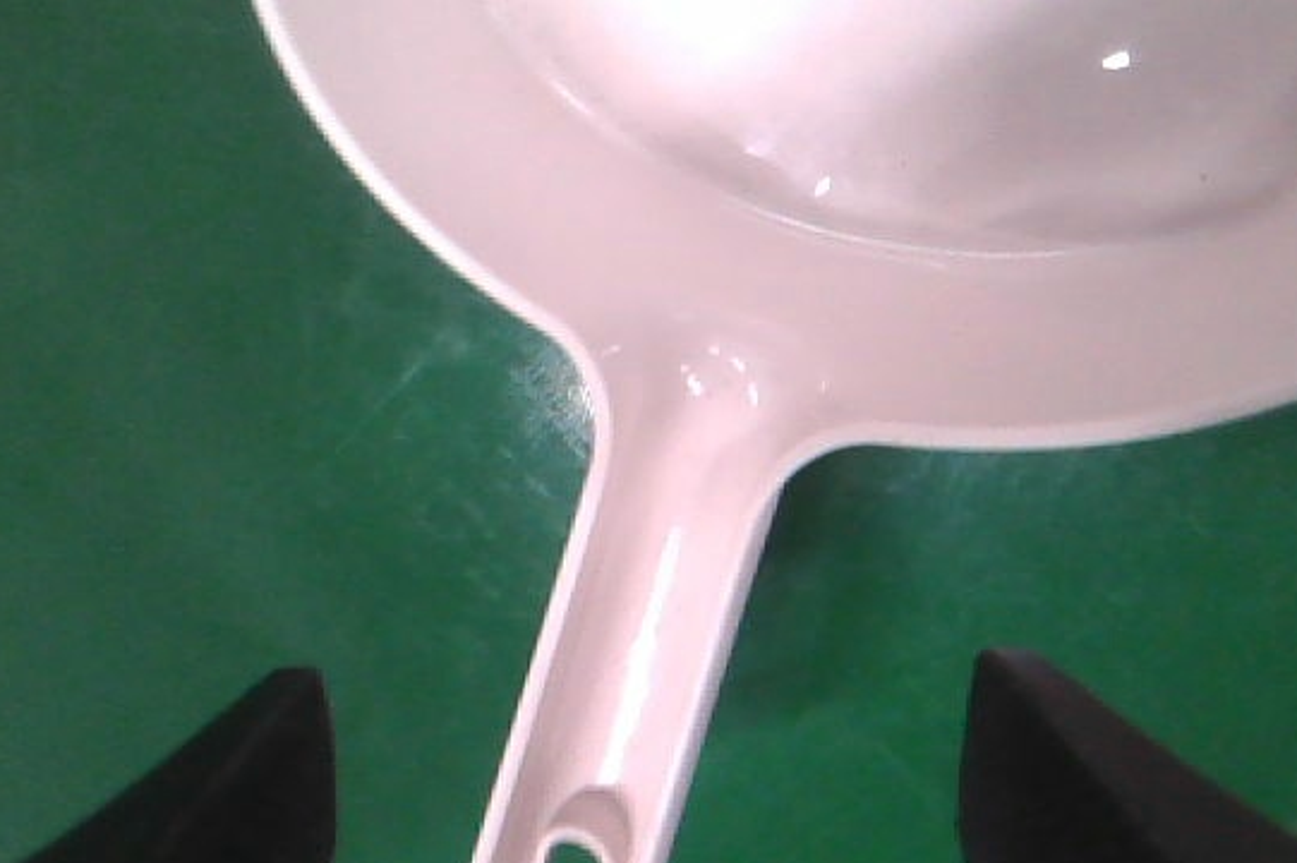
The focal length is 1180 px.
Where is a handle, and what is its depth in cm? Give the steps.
Position in the image: (689, 471)
Endpoints: (525, 693), (699, 740)
Apparent span = √((699 − 525)² + (740 − 693)²) = 180 px
Actual span ≈ 2.9 cm
Depth = focal length × actual span ÷ apparent span = 1180 × 2.9 ÷ 180 = 19.0 cm
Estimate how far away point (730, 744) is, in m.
0.287
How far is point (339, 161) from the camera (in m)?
0.269
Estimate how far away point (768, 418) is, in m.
0.184
